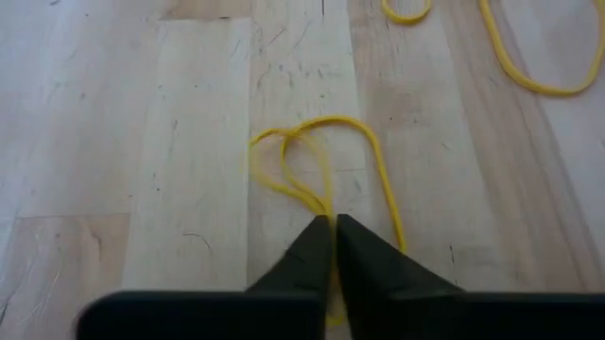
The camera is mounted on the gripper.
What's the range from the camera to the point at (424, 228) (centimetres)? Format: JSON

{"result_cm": 10.5}

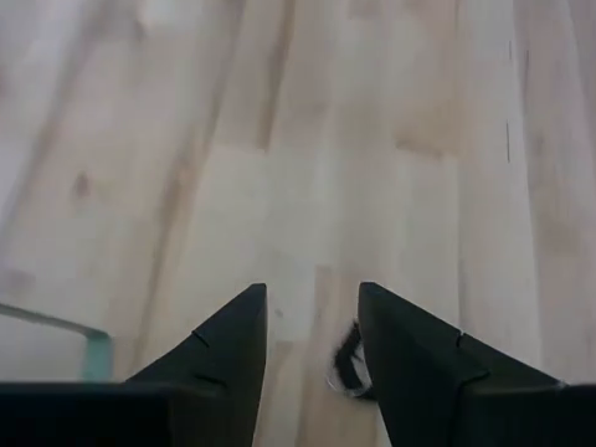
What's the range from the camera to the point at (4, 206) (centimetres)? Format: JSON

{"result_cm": 26.7}

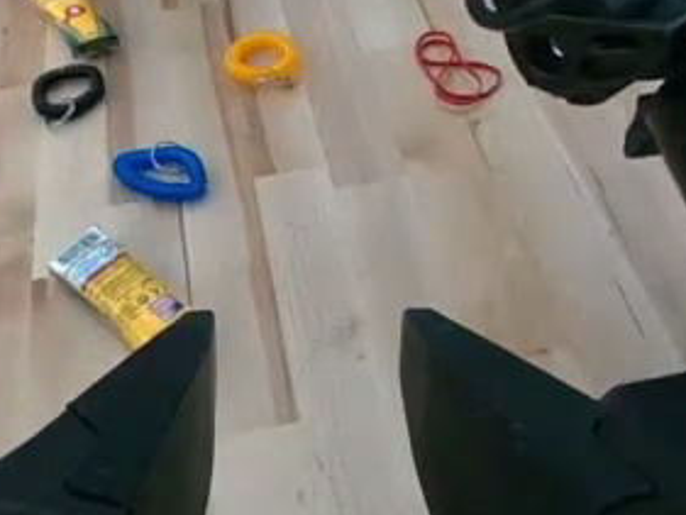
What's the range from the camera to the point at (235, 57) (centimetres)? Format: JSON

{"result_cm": 51.9}

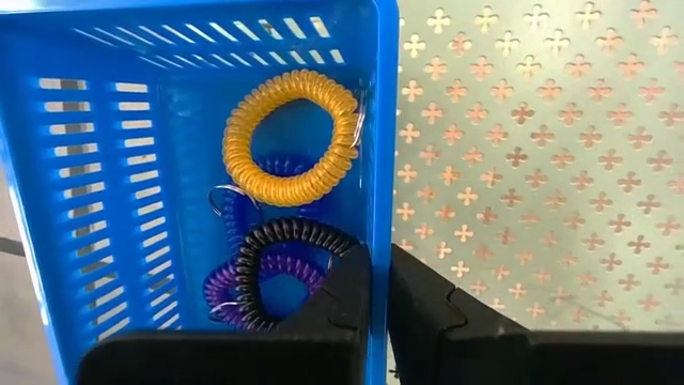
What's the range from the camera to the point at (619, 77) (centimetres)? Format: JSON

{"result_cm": 11.7}

